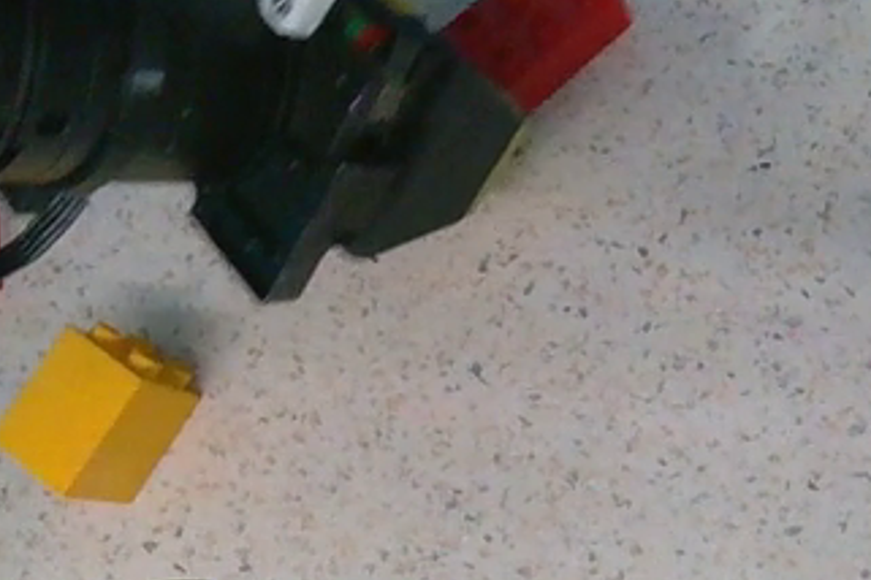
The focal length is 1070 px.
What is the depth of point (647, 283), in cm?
30.5
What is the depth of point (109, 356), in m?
0.297
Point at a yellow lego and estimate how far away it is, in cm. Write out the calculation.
Position in the image: (101, 413)
Edges: (49, 486), (144, 344)
Apparent size = √((144 - 49)² + (486 - 344)²) = 171 px
True size ≈ 4.5 cm
Distance from the camera = focal length · true size / apparent size = 1070 · 4.5 / 171 = 28.2 cm
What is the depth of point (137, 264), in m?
0.340
